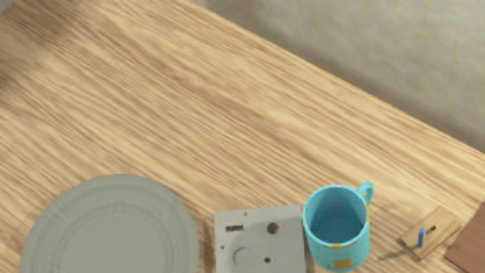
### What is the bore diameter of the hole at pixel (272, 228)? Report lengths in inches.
0.7

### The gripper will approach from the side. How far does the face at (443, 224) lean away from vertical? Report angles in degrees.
89

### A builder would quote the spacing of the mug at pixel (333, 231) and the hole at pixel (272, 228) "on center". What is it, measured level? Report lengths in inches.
3.6

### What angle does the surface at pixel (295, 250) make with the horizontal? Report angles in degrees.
0

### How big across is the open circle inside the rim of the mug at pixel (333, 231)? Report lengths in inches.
3.0

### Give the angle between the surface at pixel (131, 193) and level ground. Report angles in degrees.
24

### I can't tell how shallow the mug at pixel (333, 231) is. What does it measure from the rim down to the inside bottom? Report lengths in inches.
4.1

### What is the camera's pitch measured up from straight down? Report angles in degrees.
29

